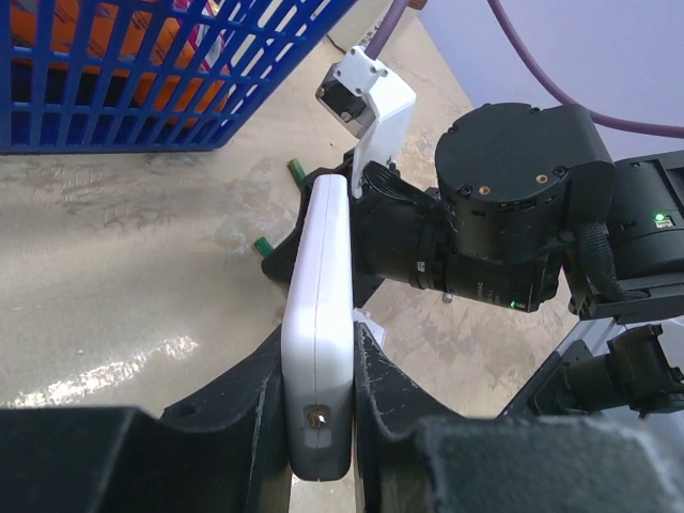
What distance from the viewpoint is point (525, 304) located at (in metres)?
0.230

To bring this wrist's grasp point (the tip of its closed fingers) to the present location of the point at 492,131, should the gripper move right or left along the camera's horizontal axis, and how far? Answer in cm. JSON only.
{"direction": "right", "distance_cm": 7.0}

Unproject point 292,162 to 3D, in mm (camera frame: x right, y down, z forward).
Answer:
(-56, -97, 415)

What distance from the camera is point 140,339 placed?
268 millimetres

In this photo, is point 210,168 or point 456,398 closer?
point 210,168

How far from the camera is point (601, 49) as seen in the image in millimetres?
666

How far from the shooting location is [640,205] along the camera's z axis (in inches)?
8.32

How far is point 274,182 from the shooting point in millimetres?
398

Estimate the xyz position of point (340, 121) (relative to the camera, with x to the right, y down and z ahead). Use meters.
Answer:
(-0.005, -0.079, 0.238)

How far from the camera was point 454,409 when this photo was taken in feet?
1.353

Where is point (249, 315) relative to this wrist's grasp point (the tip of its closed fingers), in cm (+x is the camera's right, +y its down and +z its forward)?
(-6.9, 1.9, 17.4)

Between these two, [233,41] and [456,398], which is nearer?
[233,41]

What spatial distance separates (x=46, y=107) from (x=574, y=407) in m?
0.589

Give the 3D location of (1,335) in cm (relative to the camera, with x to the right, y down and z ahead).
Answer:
(-19.1, 4.1, 22.7)

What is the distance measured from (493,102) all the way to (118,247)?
732 mm

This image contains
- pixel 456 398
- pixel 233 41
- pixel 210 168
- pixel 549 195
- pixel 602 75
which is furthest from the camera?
pixel 602 75

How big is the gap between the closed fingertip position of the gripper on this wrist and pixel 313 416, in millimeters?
54

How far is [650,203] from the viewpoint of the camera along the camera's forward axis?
210 millimetres

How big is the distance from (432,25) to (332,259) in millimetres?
892

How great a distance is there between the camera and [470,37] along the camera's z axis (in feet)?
2.629

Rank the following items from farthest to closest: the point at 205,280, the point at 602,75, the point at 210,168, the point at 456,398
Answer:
the point at 602,75
the point at 456,398
the point at 210,168
the point at 205,280

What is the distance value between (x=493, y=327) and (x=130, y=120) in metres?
0.438

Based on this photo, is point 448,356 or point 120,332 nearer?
point 120,332

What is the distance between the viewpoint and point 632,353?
458 millimetres

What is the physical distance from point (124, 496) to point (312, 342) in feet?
0.185

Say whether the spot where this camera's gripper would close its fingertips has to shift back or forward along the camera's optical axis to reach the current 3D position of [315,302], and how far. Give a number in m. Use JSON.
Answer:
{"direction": "back", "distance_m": 0.049}

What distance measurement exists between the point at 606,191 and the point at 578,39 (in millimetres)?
667
